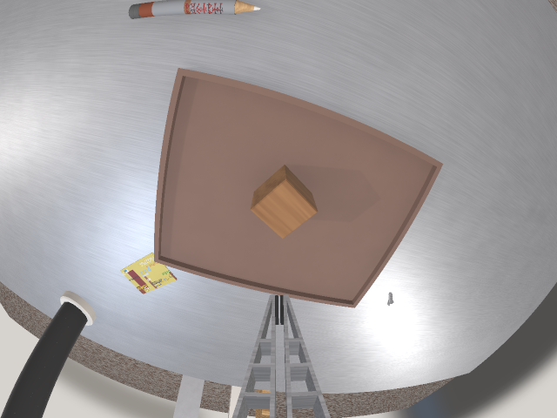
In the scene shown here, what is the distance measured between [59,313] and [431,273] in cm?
66.9

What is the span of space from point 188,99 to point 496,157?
1.258 ft

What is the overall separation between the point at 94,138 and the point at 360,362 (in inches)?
24.45

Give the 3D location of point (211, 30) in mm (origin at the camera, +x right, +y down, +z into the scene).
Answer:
(-62, -165, 175)

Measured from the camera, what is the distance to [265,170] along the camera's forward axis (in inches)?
9.37

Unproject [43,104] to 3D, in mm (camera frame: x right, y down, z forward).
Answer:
(-307, -136, 188)

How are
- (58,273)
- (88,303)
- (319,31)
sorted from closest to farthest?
(319,31) < (58,273) < (88,303)

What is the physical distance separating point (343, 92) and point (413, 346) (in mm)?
532

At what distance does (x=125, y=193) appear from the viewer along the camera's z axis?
0.821 feet

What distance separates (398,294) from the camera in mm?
334

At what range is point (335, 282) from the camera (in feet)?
1.018

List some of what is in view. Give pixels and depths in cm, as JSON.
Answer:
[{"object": "bolt", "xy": [390, 300], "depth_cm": 32.8}, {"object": "tray", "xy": [247, 150], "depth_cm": 22.8}, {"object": "card", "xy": [148, 274], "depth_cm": 30.8}, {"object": "cube", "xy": [283, 202], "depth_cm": 20.7}, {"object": "marker", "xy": [189, 8], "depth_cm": 15.2}]

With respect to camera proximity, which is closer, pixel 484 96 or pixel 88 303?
pixel 484 96

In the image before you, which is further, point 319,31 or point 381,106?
point 381,106

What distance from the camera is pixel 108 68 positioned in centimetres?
18.2

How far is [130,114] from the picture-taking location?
209mm

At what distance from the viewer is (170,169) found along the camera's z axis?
0.235 meters

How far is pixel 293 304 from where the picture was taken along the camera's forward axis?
334 millimetres
